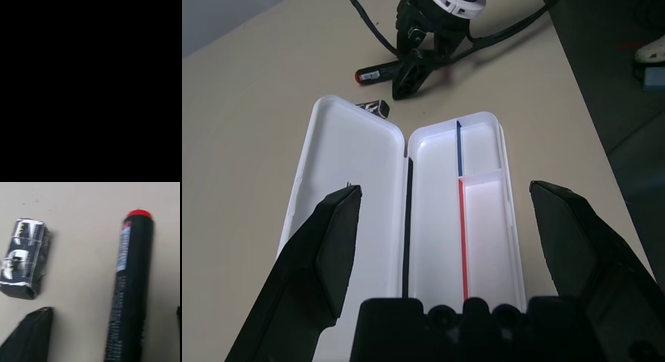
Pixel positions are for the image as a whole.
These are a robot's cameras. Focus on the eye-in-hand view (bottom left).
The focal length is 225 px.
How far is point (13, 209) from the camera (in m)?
0.140
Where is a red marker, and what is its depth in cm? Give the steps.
Position in the image: (127, 296)
Opposite edges: (111, 308), (146, 311)
Size in pixels = sqrt((146 - 111)^2 + (311 - 308)^2) = 35 px
Real size ≈ 1.7 cm
Depth = focal length * real size / size in pixels = 225 * 1.7 / 35 = 10.9 cm
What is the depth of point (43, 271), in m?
0.125
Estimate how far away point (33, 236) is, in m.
0.121
